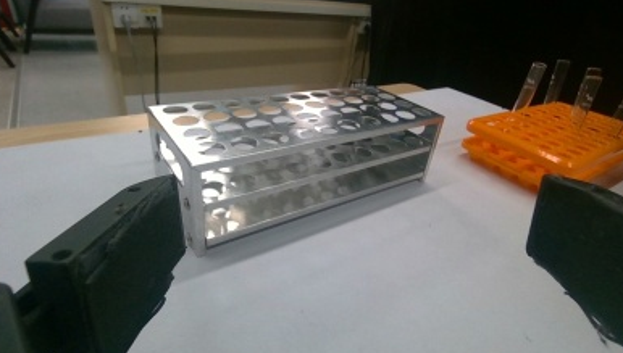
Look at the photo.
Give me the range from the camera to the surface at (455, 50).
Its depth is about 138.3 centimetres.
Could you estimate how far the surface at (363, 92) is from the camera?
Roughly 37.2 centimetres from the viewpoint.
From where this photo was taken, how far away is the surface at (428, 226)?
About 30.4 centimetres from the camera.
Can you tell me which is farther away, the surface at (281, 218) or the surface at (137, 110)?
the surface at (137, 110)
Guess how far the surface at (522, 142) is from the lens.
Somewhere near 37.3 centimetres.
